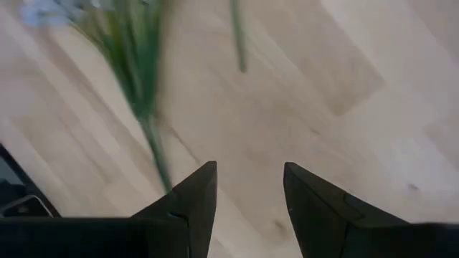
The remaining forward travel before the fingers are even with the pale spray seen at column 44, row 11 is 0.206m.
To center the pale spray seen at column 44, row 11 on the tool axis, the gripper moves 0.230m left and 0.091m up.
